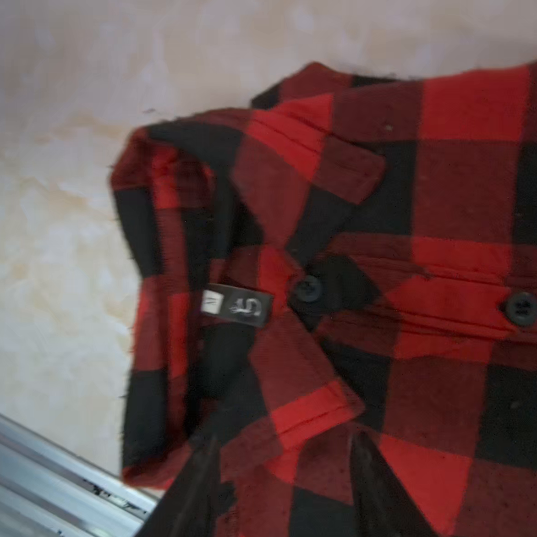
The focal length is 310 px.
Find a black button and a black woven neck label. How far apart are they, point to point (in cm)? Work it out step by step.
Black button: pixel (523, 306), depth ≈ 12.2 cm
Black woven neck label: pixel (236, 304), depth ≈ 16.1 cm
Offset in the image plane ≈ 12.0 cm
Depth offset = 16.1 - 12.2 = 3.9 cm
Straight-line distance = sqrt(offset in the image plane^2 + depth offset^2) = sqrt(12.0^2 + 3.9^2) = 12.6 cm
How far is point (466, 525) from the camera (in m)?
0.132
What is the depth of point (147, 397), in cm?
13.8
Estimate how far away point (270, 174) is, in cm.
13.8
